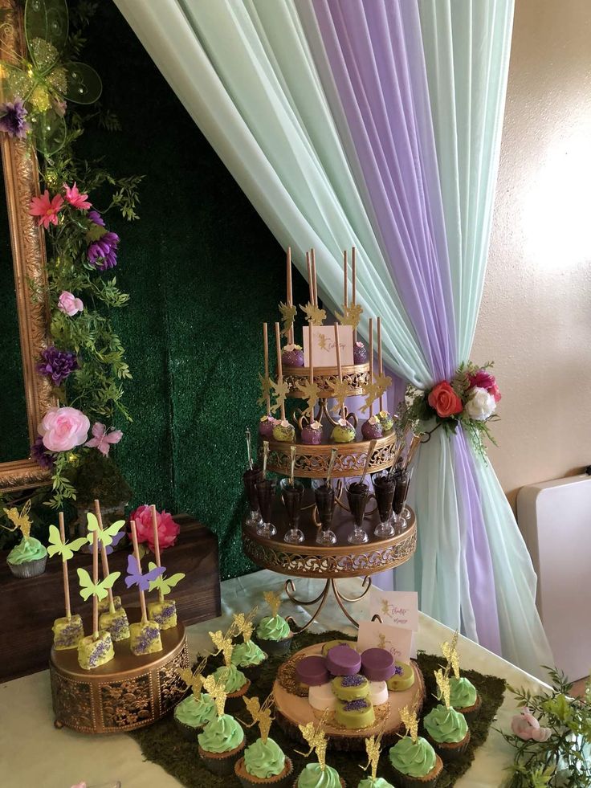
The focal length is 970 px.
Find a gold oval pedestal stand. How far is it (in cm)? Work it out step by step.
Location: (329, 554)
Opposite edges: (247, 554), (413, 553)
Apparent span = √((413 − 247)² + (554 − 553)²) = 166 px
Real span ≈ 26.5 cm
Distance from the camera = focal length × real span / apparent span = 970 × 26.5 / 166 = 154.8 cm
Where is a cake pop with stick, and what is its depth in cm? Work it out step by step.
Location: (99, 637)
Opposite edges: (91, 669), (95, 531)
Apparent span = √((95 − 91)² + (669 − 531)²) = 138 px
Real span ≈ 20.0 cm
Distance from the camera = focal length × real span / apparent span = 970 × 20.0 / 138 = 140.6 cm
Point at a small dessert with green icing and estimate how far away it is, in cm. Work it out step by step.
Location: (220, 734)
Opposite edges: (212, 675), (223, 776)
Apparent span = √((223 − 212)² + (776 − 675)²) = 102 px
Real span ≈ 14.0 cm
Distance from the camera = focal length × real span / apparent span = 970 × 14.0 / 102 = 133.1 cm
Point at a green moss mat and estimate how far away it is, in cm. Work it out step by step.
Location: (348, 766)
Opposite edges: (143, 750), (499, 705)
Apparent span = √((499 − 143)² + (750 − 705)²) = 359 px
Real span ≈ 51.3 cm
Distance from the camera = focal length × real span / apparent span = 970 × 51.3 / 359 = 138.6 cm
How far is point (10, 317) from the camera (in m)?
1.679
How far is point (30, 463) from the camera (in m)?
1.715
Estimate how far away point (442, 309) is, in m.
1.924
